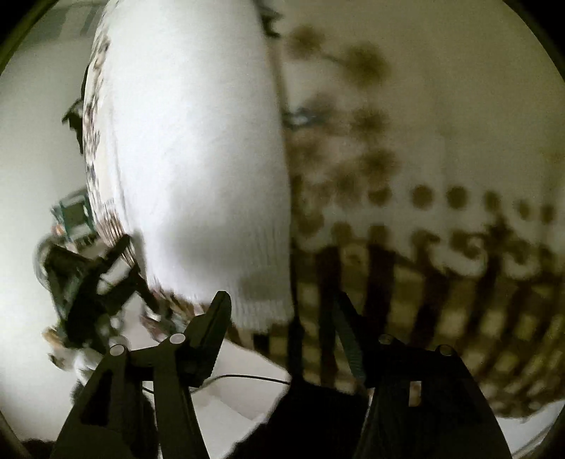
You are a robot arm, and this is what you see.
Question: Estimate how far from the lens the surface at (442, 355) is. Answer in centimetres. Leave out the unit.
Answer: 5.5

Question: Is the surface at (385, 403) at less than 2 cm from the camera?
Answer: No.

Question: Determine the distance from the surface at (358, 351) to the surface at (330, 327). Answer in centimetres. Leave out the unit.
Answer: 4.7

